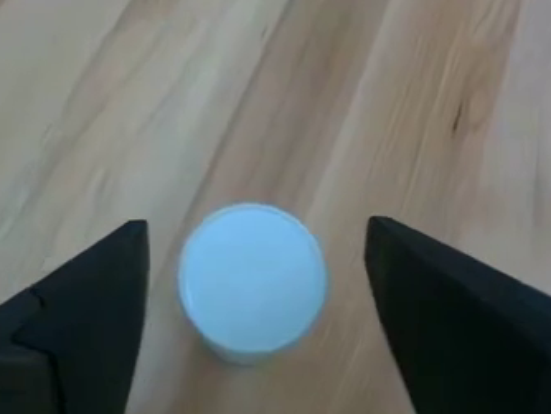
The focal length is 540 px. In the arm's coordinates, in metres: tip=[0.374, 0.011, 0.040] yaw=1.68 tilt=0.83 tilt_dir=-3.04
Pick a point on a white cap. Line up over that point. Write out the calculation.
White cap: at (251, 281)
Where the gripper would land: (257, 242)
Gap right in the picture ≈ -0.003 m
Gap up in the picture ≈ -0.012 m
Picture right, in the arm's axes = (cos(yaw), sin(yaw)) = (cos(1.68), sin(1.68)) = (-0.109, 0.994)
Picture up, in the arm's axes = (-sin(yaw), cos(yaw)) = (-0.994, -0.109)
Move = gap right × picture right + gap up × picture up = -0.003 × (-0.109, 0.994) + (-0.012) × (-0.994, -0.109) = (0.012, -0.002) m
Target = tip + move = (0.374, 0.011) + (0.012, -0.002) = (0.386, 0.009) m
Distance to move = √(0.012² + (-0.002)²) = 0.012 m
Lined up already (within 0.02 m)? 0.012 < 0.02, so yes
